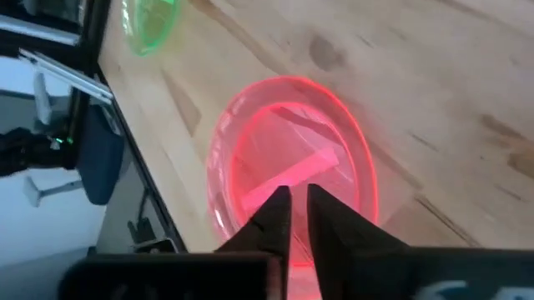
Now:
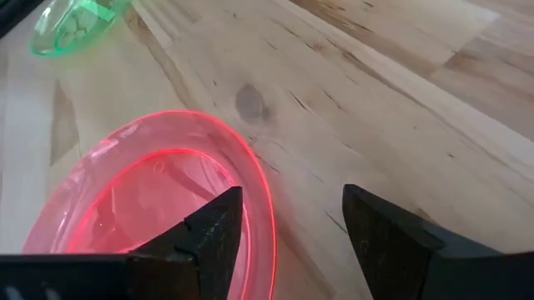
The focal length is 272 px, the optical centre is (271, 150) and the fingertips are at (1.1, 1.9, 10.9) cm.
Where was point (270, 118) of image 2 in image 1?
[344, 63]
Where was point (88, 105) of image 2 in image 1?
[195, 86]
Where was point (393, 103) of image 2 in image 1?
[454, 23]
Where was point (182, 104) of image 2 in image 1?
[266, 68]
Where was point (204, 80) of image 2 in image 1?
[277, 41]
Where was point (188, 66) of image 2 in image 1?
[259, 31]
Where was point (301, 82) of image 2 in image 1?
[363, 22]
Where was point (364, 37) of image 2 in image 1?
out of view
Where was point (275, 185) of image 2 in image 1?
[361, 117]
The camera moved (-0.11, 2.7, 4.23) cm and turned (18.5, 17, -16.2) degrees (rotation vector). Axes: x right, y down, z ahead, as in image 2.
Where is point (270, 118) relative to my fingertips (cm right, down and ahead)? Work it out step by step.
In image 1: (344, 63)
Lens distortion: small
Without the rotation = (344, 63) rotated by (-18.5, -17, 16.2) degrees = (268, 165)
Disparity in y = 165 − 118 = 47 px
Pixels from centre = 165 − 150 = 15 px
Depth = (focal length × move down − pixels from centre × move ahead) ÷ disparity = (272 × 2.7 − 15 × 4.23) ÷ 47 = (734.4 − 63.45) ÷ 47 = 670.95 ÷ 47 = 14.3 cm
Right of the camera = (x − centre x) × depth ÷ focal length = (270 − 271) × 14.3 ÷ 272 = -0.1 cm
Down from the camera = (y − centre y) × depth ÷ focal length = (118 − 150) × 14.3 ÷ 272 = -1.7 cm
From the fingertips = (right, down, depth) − fingertips = (-0.1, -1.7, 14.3) − (1.1, 1.9, 10.9) = (-1.2, -3.6, 3.4) cm
Would closing now pinch that exact spot? no
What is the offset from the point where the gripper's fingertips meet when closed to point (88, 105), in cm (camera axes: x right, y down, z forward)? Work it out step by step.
In image 1: (195, 86)
Lens distortion: small
Without the rotation = (195, 86) rotated by (-18.5, -17, 16.2) degrees = (114, 140)
Disparity in y = 140 − 105 = 35 px
Pixels from centre = 140 − 150 = -10 px
Depth = (focal length × move down − pixels from centre × move ahead) ÷ disparity = (272 × 2.7 − (-10) × 4.23) ÷ 35 = (734.4 − (-42.3)) ÷ 35 = 776.7 ÷ 35 = 22.2 cm
Right of the camera ≈ -15.2 cm
Down from the camera ≈ -3.7 cm
From the fingertips = (right, down, depth) − fingertips = (-15.2, -3.7, 22.2) − (1.1, 1.9, 10.9) = (-16.3, -5.6, 11.3) cm
Would closing now pinch that exact spot? no
